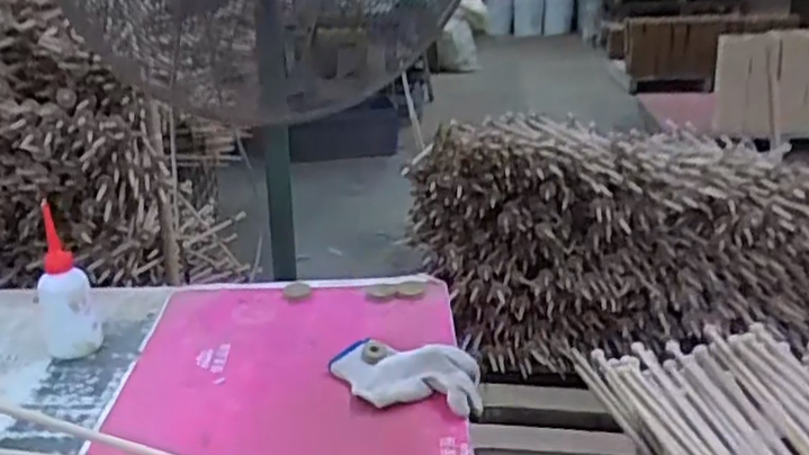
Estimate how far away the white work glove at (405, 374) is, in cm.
77.9
